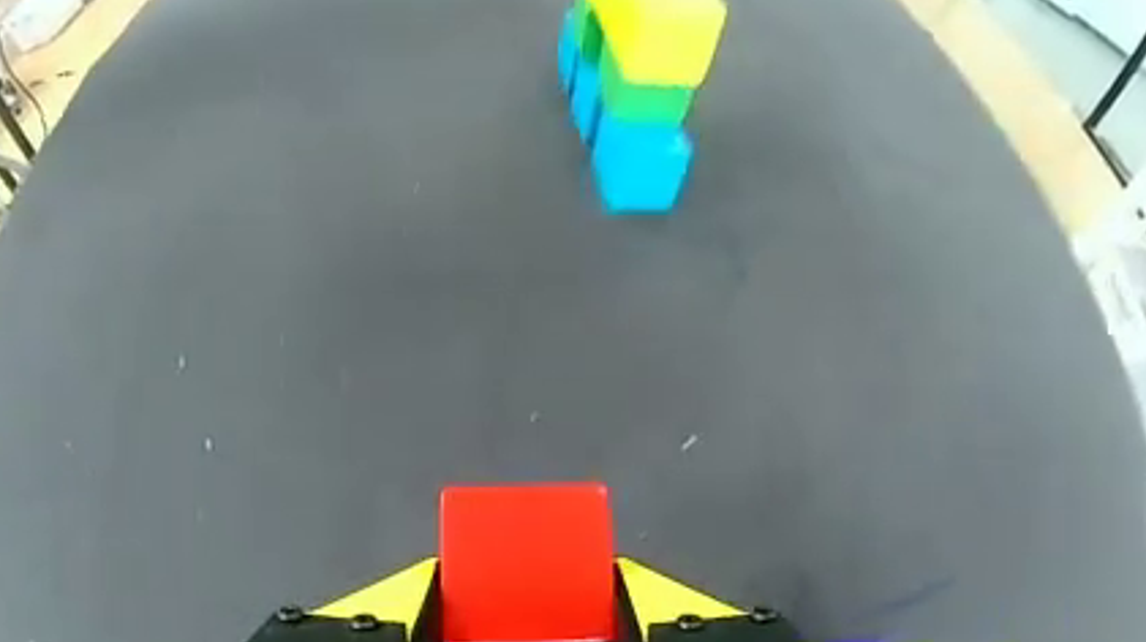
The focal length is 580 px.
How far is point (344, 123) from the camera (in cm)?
24.4
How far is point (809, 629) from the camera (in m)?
0.160
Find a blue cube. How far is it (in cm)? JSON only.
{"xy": [635, 159], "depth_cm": 21.1}
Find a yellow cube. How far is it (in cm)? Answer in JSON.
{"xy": [660, 12], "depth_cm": 15.8}
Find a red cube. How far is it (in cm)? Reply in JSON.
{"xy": [526, 553], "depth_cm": 10.1}
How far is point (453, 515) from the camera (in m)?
0.105
